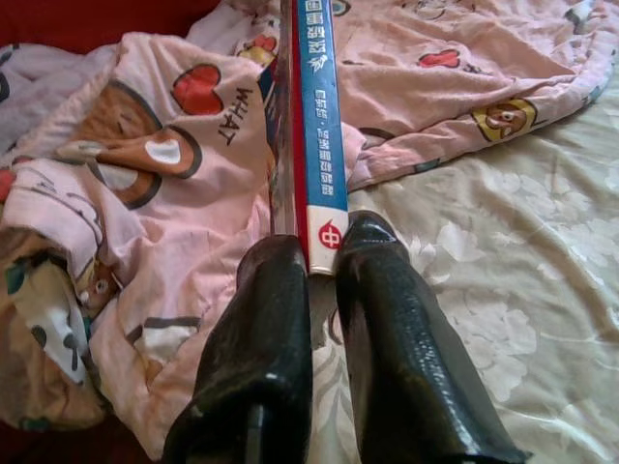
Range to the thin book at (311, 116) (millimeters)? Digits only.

113

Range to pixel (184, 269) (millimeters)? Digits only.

404

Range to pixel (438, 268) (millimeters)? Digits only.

402

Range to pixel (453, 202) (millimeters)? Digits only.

453

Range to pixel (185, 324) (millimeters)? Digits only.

380

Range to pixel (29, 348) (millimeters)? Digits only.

401

